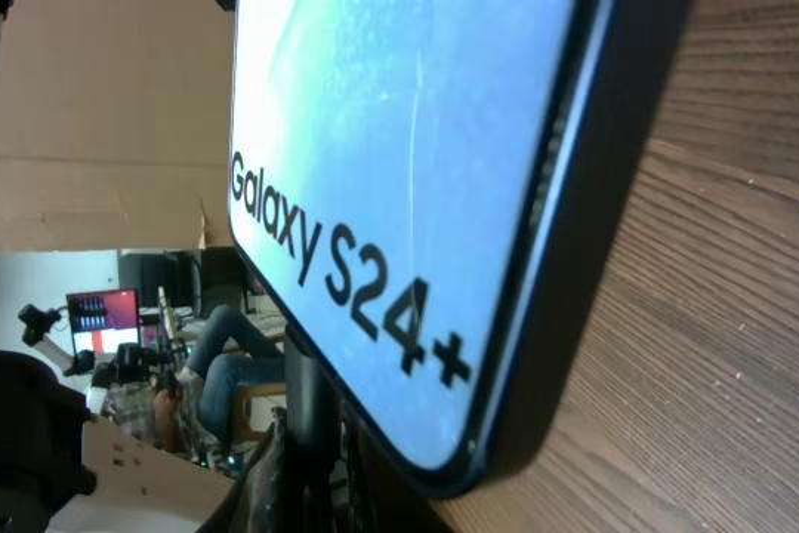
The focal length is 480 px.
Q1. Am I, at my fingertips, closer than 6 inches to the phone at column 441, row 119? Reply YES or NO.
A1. YES

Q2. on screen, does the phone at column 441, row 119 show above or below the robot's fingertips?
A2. above

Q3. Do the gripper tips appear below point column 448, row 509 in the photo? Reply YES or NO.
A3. NO

